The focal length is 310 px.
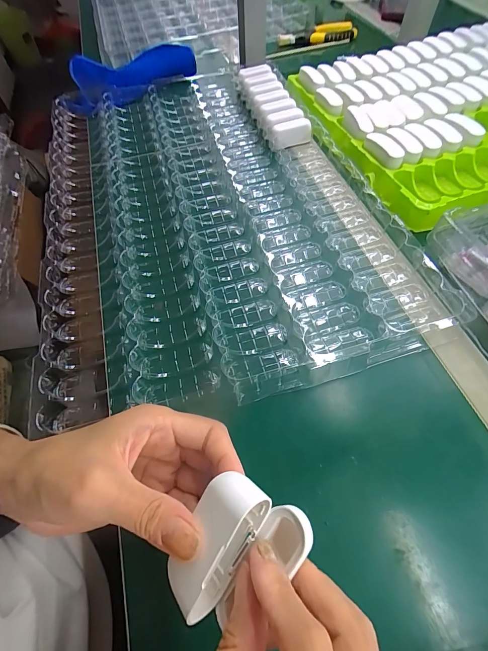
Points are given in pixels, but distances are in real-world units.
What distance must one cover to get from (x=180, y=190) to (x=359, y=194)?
0.753 ft

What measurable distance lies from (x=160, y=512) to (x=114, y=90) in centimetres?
67.1

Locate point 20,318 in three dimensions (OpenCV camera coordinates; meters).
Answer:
(-0.634, -0.019, 0.885)

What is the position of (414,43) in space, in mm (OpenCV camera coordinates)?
(296, -490, 541)

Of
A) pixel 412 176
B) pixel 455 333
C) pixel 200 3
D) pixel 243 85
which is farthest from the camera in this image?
pixel 200 3

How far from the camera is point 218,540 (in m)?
0.139

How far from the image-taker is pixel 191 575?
0.465 feet

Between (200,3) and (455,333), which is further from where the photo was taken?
(200,3)

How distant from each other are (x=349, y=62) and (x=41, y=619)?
2.618ft

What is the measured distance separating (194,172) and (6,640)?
1.670ft

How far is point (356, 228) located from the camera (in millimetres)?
371

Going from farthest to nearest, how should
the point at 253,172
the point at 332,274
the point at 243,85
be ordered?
1. the point at 243,85
2. the point at 253,172
3. the point at 332,274

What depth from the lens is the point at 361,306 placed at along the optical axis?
0.316 metres

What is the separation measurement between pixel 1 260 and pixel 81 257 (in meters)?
0.557

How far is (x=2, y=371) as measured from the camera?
2.681ft

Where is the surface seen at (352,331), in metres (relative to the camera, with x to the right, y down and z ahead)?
(0.105, 0.006, 0.302)

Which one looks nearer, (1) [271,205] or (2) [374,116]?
(1) [271,205]

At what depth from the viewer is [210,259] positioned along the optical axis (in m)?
0.354

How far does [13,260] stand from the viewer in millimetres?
817

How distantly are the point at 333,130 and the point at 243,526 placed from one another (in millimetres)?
510

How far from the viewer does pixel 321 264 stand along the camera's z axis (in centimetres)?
34.9

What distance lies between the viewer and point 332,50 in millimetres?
658

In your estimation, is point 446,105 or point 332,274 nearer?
point 332,274
